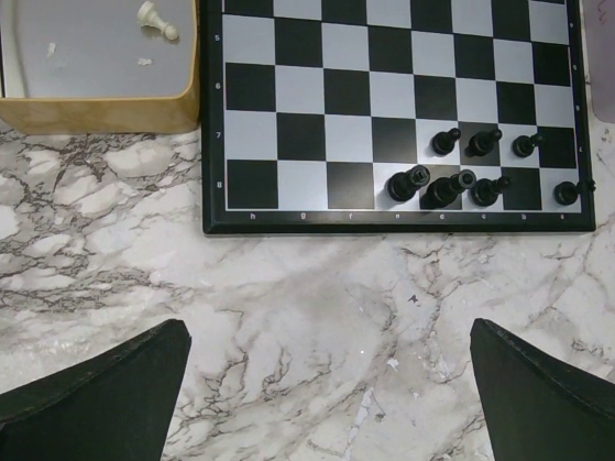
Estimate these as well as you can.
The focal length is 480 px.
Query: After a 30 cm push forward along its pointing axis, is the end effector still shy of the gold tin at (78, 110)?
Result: No
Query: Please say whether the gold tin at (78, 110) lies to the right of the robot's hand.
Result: No
